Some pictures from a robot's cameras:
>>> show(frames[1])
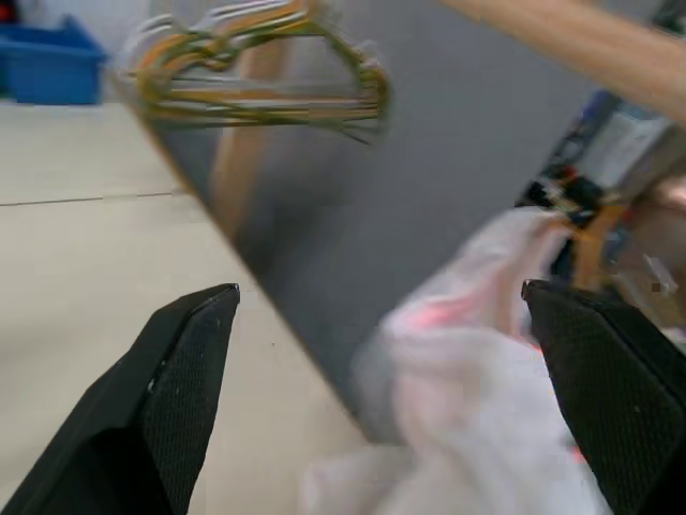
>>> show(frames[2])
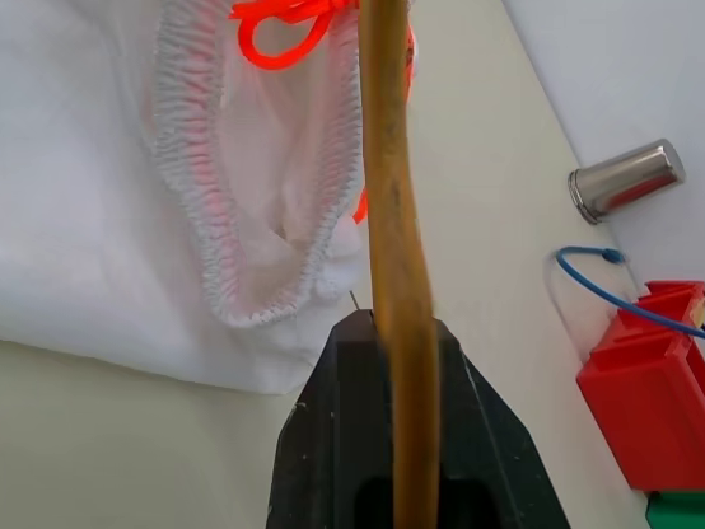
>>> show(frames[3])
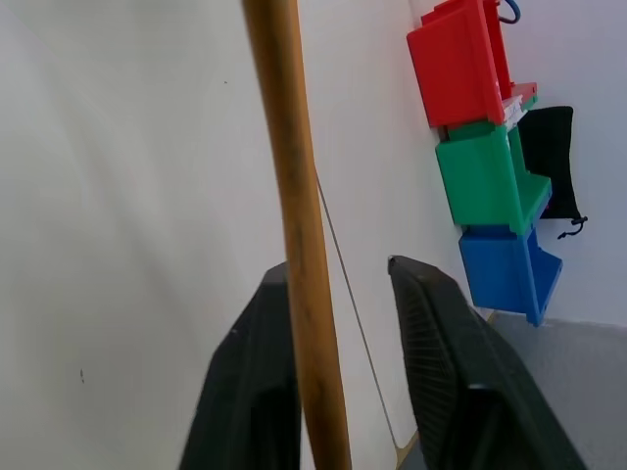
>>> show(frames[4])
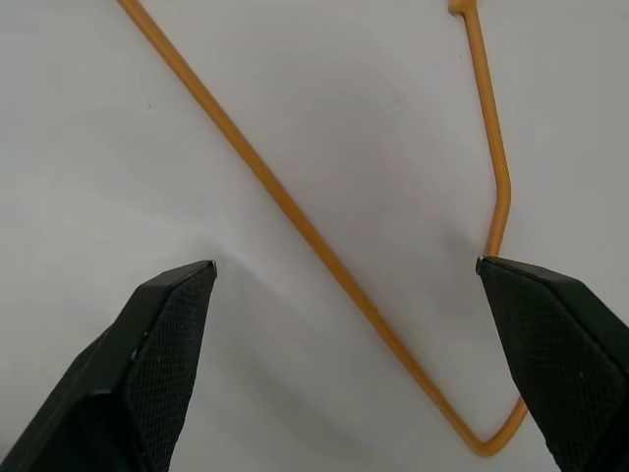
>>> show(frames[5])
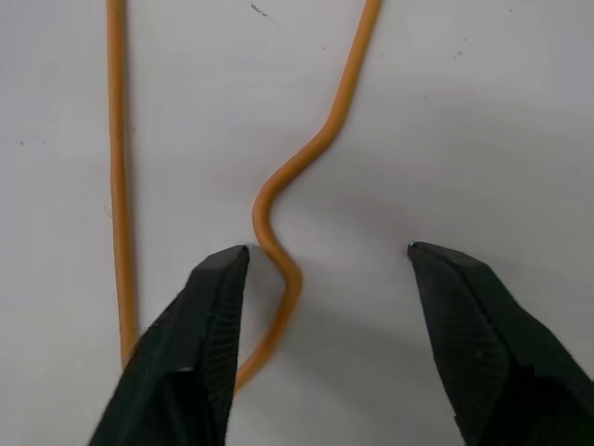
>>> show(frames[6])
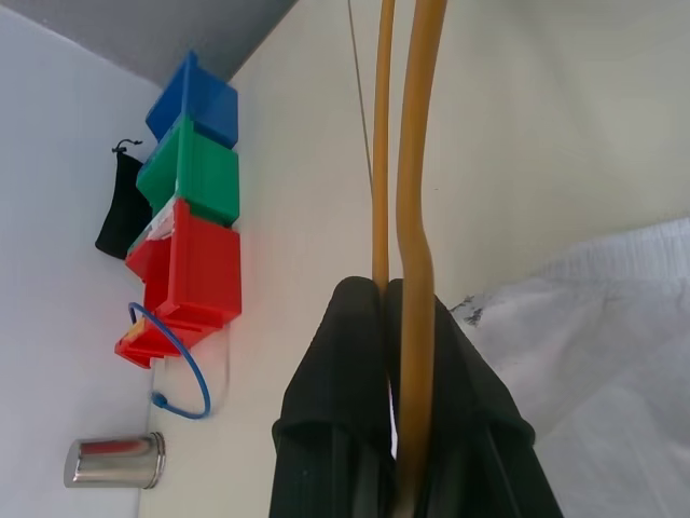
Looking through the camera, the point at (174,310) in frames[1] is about 3in away.
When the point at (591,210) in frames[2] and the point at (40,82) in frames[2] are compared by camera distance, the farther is the point at (591,210) in frames[2].
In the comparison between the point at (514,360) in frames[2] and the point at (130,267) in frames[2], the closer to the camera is the point at (130,267) in frames[2].
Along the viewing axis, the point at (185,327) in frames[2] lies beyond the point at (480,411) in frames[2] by 4in.
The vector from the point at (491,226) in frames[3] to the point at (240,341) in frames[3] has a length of 18in.
